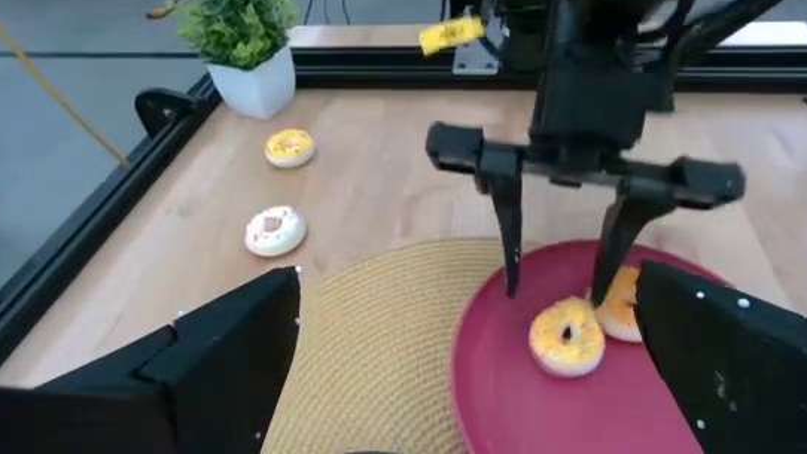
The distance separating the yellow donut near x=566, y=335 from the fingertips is 21.1 centimeters.
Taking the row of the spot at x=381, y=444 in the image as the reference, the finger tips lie above it.
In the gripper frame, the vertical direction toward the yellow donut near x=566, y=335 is down.
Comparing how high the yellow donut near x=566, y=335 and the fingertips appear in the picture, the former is lower.
